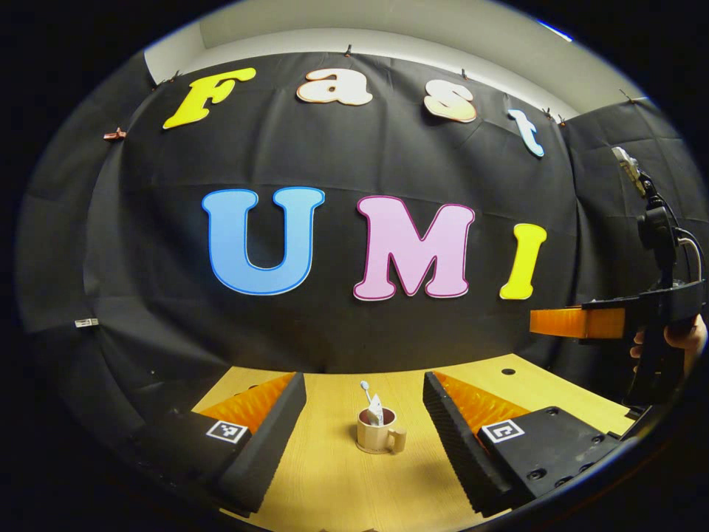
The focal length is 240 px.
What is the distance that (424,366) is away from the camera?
705 millimetres

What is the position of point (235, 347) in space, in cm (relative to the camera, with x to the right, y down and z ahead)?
(-37.6, 28.7, 63.7)

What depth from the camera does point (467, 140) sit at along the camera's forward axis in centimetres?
62.0

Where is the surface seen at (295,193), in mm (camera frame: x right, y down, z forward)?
(-156, -216, 579)

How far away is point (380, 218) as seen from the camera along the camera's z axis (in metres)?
0.62

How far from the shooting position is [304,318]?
640 millimetres

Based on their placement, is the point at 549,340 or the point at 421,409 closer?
the point at 421,409

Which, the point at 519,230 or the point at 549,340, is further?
the point at 549,340

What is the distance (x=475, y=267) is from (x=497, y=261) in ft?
0.31

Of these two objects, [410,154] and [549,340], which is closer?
[410,154]

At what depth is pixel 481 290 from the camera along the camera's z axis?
0.68 meters

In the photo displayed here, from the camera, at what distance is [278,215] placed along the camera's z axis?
57.9 centimetres

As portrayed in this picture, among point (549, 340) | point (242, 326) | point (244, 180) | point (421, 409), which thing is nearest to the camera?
point (421, 409)

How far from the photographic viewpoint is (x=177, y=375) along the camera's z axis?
0.54 m

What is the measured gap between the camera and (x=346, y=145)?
59.1cm

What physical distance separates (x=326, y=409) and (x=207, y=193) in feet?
2.42

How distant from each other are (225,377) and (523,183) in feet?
4.18

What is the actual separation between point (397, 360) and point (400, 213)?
51.2 cm

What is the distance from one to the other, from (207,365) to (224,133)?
2.798 ft

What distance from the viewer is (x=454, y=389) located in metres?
0.11

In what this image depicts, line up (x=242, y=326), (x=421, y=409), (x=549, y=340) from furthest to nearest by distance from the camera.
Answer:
(x=549, y=340)
(x=242, y=326)
(x=421, y=409)

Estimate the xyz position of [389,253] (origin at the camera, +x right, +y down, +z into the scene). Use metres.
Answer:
(0.095, -0.038, 0.635)

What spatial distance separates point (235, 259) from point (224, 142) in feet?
1.34
